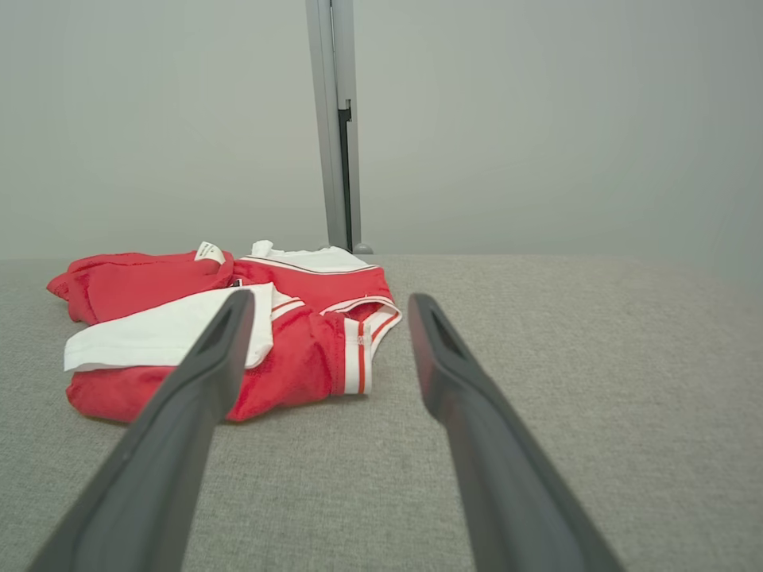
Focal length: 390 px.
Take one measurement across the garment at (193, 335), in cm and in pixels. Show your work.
True span ≈ 23.5 cm
Opposite edges: (65, 351), (396, 310)
Span in pixels = √((396 − 65)² + (351 − 310)²) = 334 px
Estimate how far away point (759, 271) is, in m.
0.62
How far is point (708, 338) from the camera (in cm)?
27.3
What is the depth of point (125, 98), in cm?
67.0
